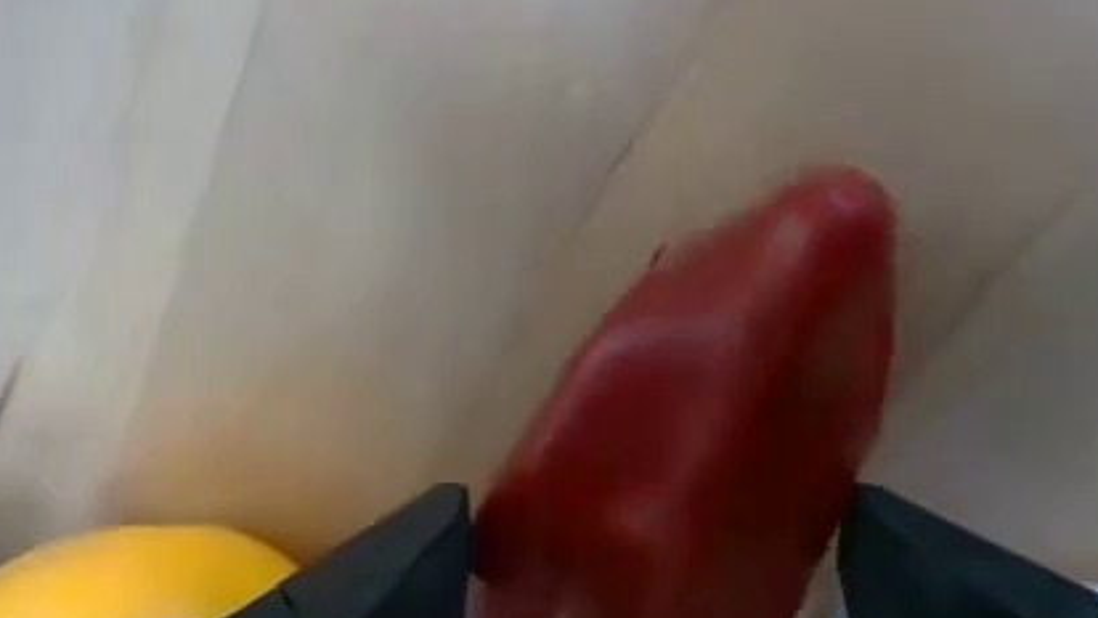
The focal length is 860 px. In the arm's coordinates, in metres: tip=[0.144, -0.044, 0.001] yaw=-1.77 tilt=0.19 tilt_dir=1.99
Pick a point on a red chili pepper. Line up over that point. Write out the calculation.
Red chili pepper: pixel (690, 513)
Going straight down, the gripper lands at: (630, 524)
Error right in the image ≈ 0.007 m
Error up in the image ≈ 0.011 m
Image right, in the arm's axes = (cos(yaw), sin(yaw)) = (cos(-1.77), sin(-1.77)) = (-0.198, -0.980)
Image up, in the arm's axes = (-sin(yaw), cos(yaw)) = (0.980, -0.198)
Move = error right × image right + error up × image up = 0.007 × (-0.198, -0.980) + 0.011 × (0.980, -0.198) = (0.009, -0.009) m
New position = tip + move = (0.144, -0.044) + (0.009, -0.009) = (0.153, -0.053) m
Length of the move = √(0.009² + (-0.009)²) = 0.013 m
Lined up already (within 0.02 m)? 0.013 < 0.02, so yes
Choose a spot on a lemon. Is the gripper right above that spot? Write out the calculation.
Lemon: pixel (96, 606)
Going straight down, the gripper lands at: (630, 524)
Error right in the image ≈ -0.073 m
Error up in the image ≈ -0.016 m
Image right, in the arm's axes = (cos(yaw), sin(yaw)) = (cos(-1.77), sin(-1.77)) = (-0.198, -0.980)
Image up, in the arm's axes = (-sin(yaw), cos(yaw)) = (0.980, -0.198)
Move = error right × image right + error up × image up = -0.073 × (-0.198, -0.980) + (-0.016) × (0.980, -0.198) = (-0.001, 0.075) m
New position = tip + move = (0.144, -0.044) + (-0.001, 0.075) = (0.143, 0.031) m
Length of the move = √((-0.001)² + 0.075²) = 0.075 m
Lined up (within 0.02 m)? 0.075 ≥ 0.02, so no
